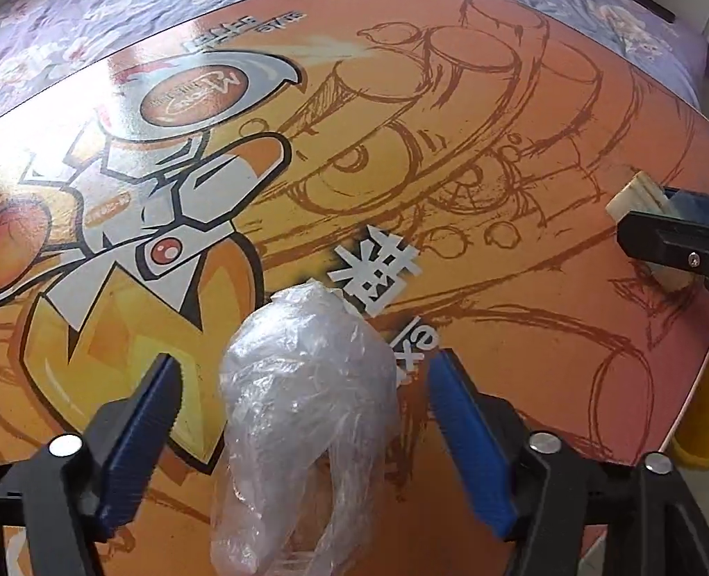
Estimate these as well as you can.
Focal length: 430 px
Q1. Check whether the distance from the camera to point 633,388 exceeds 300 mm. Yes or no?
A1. No.

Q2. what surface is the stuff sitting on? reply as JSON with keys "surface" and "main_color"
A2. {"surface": "tabletop with printed cartoon artwork", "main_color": "orange"}

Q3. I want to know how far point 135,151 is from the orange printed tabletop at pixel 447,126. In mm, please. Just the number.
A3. 156

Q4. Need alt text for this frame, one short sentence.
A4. A robot gripper's open fingers reach toward a crumpled clear plastic bag on an orange cartoon-printed table.

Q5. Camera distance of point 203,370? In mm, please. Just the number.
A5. 130

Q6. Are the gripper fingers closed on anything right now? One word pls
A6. No

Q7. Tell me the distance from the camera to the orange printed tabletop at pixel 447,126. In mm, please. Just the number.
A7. 194

